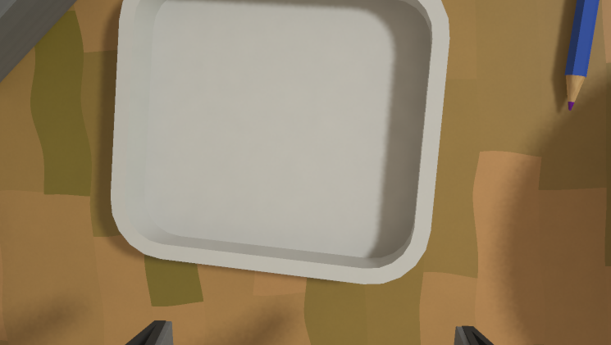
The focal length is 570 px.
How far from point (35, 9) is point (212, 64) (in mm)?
74

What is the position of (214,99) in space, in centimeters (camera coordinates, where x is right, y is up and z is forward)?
(-3.8, 3.1, 24.0)

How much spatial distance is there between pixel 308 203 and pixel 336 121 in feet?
0.12

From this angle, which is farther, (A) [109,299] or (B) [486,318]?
(A) [109,299]

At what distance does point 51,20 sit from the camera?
9.79 inches

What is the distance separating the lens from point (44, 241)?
263 mm

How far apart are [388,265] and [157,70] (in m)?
0.13

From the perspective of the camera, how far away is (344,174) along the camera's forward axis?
0.23 m

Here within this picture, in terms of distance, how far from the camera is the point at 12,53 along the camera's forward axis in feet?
0.81

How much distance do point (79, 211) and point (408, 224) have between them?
0.15 m

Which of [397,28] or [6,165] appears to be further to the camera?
[6,165]

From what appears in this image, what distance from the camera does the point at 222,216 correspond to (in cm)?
24.3

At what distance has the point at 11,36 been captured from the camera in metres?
0.24

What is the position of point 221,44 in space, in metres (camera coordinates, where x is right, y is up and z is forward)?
(-0.035, 0.053, 0.237)

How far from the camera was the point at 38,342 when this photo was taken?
0.27 meters

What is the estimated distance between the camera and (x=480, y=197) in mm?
226
